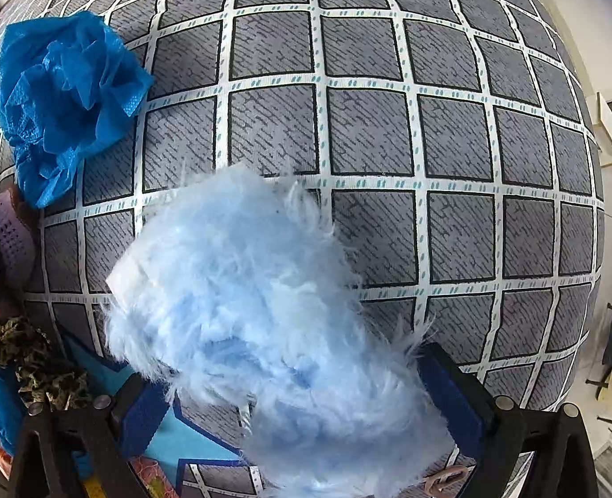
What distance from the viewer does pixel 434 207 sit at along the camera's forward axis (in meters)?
0.096

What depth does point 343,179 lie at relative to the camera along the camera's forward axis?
0.095 meters

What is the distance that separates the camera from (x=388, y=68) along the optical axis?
9.0 centimetres

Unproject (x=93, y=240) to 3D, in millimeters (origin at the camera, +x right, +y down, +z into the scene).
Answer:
(-97, -6, 98)

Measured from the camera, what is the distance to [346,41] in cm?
8.9

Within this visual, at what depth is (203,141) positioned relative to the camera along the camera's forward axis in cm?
9.4

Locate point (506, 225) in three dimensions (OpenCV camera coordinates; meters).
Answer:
(0.087, -0.012, 0.095)

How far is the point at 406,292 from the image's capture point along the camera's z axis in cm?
9.9

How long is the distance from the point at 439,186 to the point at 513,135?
0.174 feet

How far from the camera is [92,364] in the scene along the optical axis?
104 mm

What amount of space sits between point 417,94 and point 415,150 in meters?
0.025

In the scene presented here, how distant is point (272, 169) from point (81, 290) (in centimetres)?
10.9

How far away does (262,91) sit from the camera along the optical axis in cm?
9.2

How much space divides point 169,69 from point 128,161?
0.044 metres

